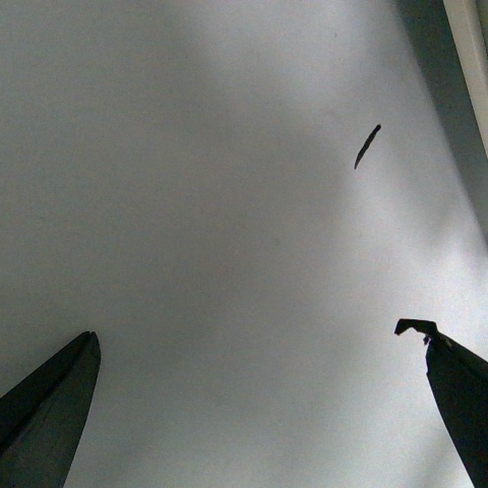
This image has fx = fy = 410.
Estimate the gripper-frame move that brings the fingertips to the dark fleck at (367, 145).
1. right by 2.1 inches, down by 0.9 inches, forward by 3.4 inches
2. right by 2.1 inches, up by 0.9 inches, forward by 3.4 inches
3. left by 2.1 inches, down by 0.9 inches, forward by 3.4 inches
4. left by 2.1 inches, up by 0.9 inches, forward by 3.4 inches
2

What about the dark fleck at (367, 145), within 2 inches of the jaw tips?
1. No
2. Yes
1

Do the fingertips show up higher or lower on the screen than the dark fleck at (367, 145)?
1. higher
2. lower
2

